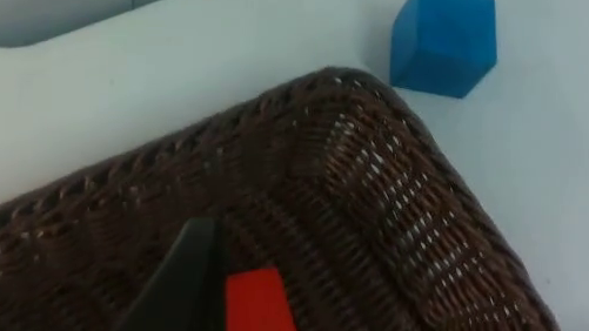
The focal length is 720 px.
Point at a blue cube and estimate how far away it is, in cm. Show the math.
Position in the image: (444, 40)
Opposite edges: (391, 32), (496, 51)
Size in pixels = sqrt((496 - 391)^2 + (51 - 32)^2) = 107 px
Real size ≈ 6.9 cm
Depth = focal length * real size / size in pixels = 720 * 6.9 / 107 = 46.4 cm
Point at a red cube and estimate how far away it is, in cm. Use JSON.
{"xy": [258, 308], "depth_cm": 31.6}
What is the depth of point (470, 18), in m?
0.433
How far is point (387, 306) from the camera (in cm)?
8.6
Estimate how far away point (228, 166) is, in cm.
37.2
